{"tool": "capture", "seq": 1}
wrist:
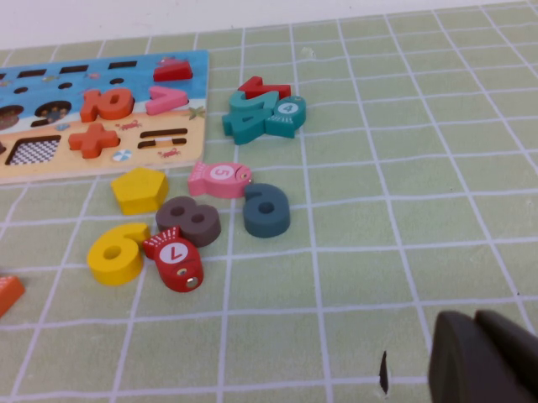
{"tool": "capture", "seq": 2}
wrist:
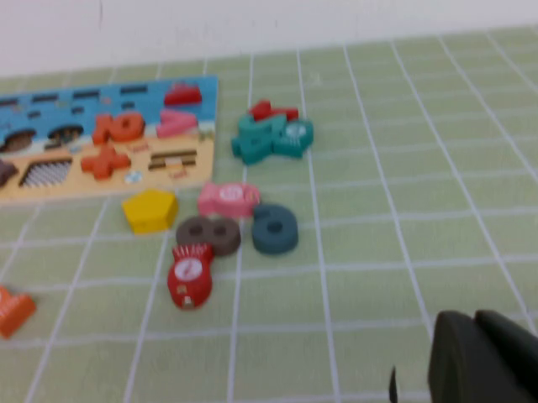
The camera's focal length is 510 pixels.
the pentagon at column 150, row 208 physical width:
1.4 inches
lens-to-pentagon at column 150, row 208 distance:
12.7 inches
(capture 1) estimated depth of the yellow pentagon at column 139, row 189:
12.5 inches
